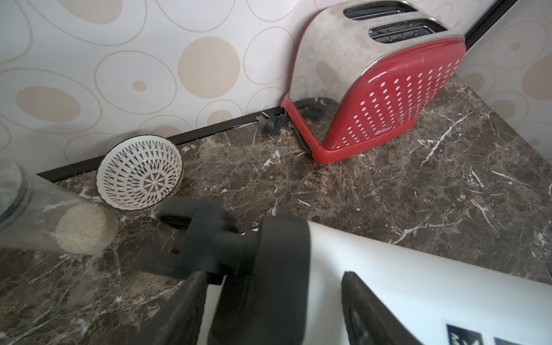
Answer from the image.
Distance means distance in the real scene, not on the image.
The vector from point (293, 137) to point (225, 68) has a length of 0.177 m.
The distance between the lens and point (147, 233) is 0.301 m.
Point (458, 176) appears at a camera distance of 0.428 m.
